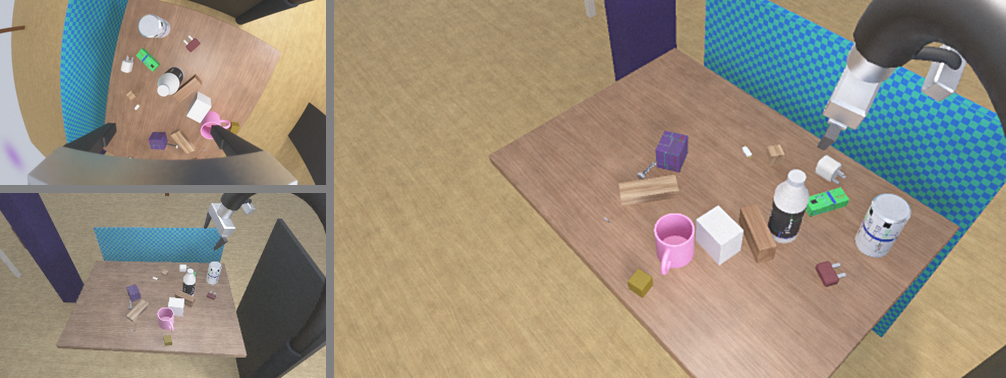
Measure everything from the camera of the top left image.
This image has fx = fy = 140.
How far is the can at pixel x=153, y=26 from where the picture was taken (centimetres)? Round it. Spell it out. Thirty-five centimetres
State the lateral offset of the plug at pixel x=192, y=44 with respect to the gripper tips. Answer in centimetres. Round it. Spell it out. Nine centimetres right
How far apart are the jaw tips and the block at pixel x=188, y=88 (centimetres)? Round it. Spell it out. Thirty-three centimetres
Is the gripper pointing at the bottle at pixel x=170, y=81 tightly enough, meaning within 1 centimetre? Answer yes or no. No
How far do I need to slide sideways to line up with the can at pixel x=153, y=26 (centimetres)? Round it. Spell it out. Three centimetres left
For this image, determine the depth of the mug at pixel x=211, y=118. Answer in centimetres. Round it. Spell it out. Forty-seven centimetres
